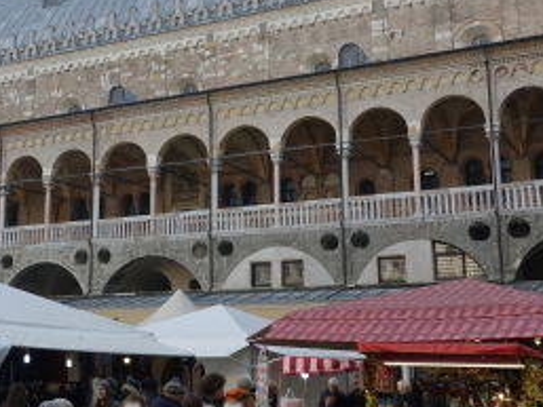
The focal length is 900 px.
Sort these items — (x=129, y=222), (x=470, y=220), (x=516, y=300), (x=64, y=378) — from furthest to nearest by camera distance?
(x=129, y=222)
(x=470, y=220)
(x=64, y=378)
(x=516, y=300)

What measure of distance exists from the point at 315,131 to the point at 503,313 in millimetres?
18994

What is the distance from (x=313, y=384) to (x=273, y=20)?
46.9 feet

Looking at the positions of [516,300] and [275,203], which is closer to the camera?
[516,300]

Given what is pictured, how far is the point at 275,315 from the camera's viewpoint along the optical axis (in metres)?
21.1

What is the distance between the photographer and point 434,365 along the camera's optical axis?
9104mm

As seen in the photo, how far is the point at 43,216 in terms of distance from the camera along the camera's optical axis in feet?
101

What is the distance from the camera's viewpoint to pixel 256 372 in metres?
15.3

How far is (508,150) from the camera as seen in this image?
83.3 ft

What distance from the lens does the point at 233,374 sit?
1668cm

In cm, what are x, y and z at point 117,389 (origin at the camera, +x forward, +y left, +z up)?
(1297, 222, -268)

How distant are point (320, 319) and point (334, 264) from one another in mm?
13729

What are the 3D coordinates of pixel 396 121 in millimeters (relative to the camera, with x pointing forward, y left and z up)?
(25700, -3364, 2283)

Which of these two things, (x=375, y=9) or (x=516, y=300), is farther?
(x=375, y=9)

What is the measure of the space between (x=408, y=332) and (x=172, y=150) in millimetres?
20648

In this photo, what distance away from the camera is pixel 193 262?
24100mm

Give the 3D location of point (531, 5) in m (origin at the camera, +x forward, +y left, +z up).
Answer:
(26.32, -7.09, 5.52)

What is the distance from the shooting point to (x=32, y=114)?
32.2 m

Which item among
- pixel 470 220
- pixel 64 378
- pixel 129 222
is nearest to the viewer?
pixel 64 378

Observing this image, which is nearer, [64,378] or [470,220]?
[64,378]

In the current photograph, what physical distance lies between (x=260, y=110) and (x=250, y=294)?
5.18 meters

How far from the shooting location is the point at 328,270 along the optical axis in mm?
22547

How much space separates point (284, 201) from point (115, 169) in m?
5.18
